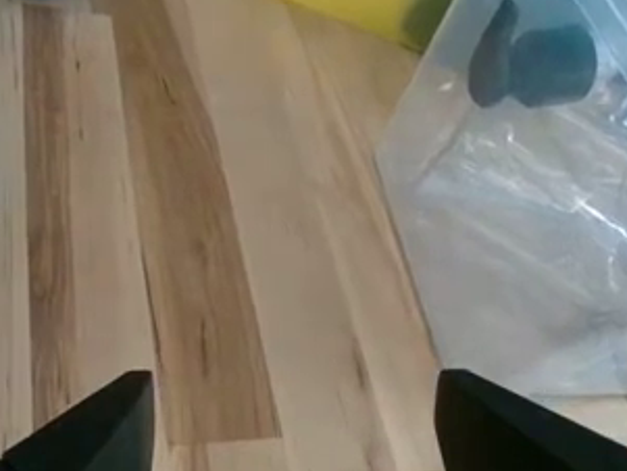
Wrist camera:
Query: How far is the point at (428, 309) from where the picture was taken, in mm?
Result: 311 mm
Query: So how far away from us is the point at (490, 57) in this picture, in mm?
Result: 280 mm
Query: how much farther is the point at (53, 82) compared to the point at (21, 263)
I need it in mm.
Result: 62 mm
Query: What is the depth value of the point at (390, 422), in mm?
Result: 268 mm
